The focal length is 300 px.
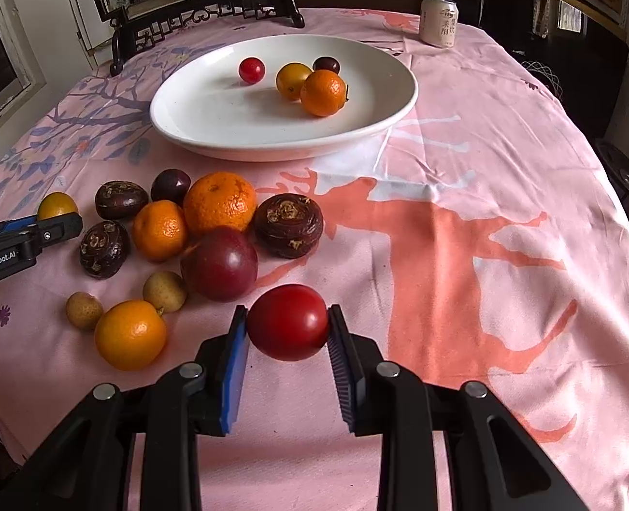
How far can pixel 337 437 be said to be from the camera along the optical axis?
0.386 ft

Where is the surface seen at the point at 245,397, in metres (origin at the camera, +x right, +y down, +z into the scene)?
(-0.032, 0.069, 0.130)

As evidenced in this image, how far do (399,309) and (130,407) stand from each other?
0.131 metres

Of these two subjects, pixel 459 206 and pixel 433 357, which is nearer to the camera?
pixel 433 357

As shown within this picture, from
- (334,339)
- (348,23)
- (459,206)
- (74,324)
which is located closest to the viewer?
(334,339)

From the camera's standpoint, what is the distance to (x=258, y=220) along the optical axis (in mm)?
165

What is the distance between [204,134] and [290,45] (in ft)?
0.617

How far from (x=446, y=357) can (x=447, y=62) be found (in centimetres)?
37.1

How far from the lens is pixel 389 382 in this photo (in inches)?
2.90

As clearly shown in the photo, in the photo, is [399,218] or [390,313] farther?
[399,218]

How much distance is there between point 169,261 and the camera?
0.170m

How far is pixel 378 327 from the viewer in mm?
148

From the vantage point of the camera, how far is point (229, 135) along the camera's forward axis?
0.748ft

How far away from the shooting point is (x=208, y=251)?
136 mm

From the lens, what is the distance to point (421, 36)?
0.378 m

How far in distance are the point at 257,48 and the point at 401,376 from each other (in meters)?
0.380

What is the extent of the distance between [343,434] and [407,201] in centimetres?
14.6

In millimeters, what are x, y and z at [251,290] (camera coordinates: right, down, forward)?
(-34, 19, 160)

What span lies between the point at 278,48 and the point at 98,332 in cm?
35.8

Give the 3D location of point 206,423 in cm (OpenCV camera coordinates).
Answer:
(-2.6, 4.4, 6.4)

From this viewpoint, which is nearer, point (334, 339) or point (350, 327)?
point (334, 339)

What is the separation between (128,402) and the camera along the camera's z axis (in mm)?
64

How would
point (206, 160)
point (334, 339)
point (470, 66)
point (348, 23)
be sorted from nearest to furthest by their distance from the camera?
point (334, 339)
point (206, 160)
point (470, 66)
point (348, 23)
